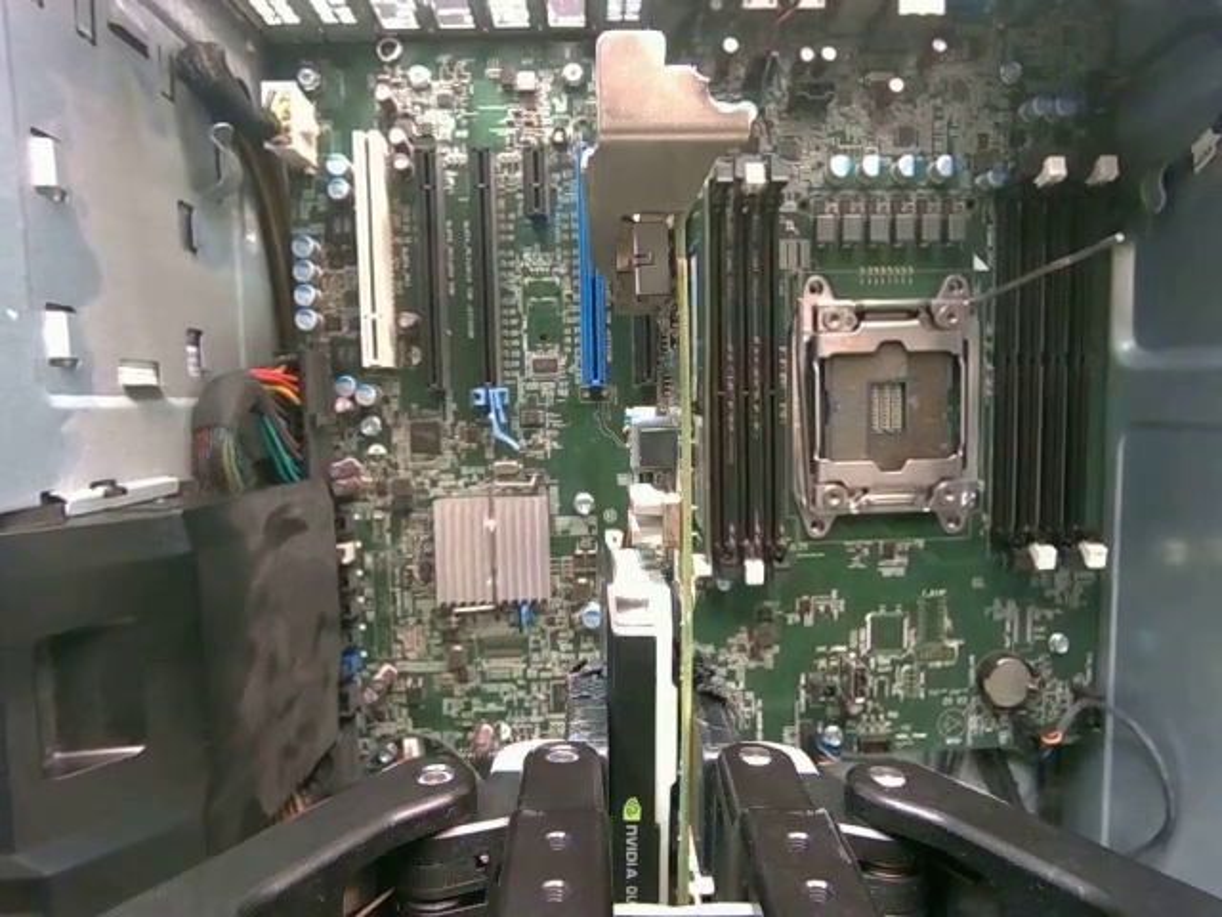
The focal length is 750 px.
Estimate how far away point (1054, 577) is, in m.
0.307
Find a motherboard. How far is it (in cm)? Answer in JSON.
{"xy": [898, 449], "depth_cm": 29.8}
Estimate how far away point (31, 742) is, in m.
0.155
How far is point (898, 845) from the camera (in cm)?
9.4
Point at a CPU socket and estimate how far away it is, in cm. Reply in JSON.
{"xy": [884, 386], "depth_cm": 29.6}
